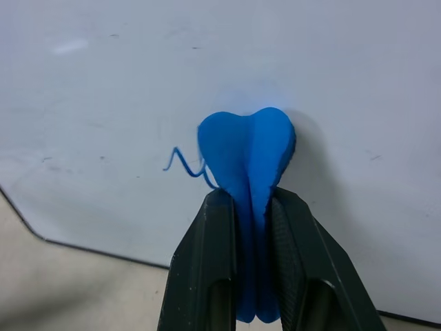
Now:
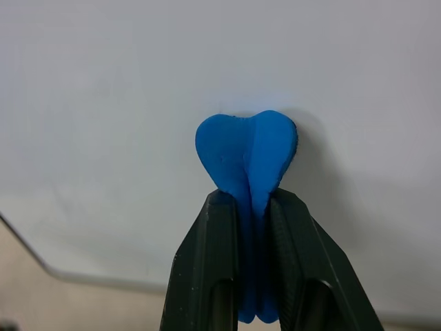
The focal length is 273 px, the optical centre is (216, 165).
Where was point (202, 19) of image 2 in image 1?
out of view
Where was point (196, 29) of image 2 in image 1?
out of view
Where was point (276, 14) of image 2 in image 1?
out of view
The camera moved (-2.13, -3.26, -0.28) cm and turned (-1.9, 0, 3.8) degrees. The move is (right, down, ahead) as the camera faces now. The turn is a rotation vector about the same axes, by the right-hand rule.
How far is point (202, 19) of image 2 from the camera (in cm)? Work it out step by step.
In image 1: out of view, so can't triangulate
Depth ≈ 8.4 cm
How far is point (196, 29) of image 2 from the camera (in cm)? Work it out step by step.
In image 1: out of view, so can't triangulate
Depth ≈ 8.6 cm
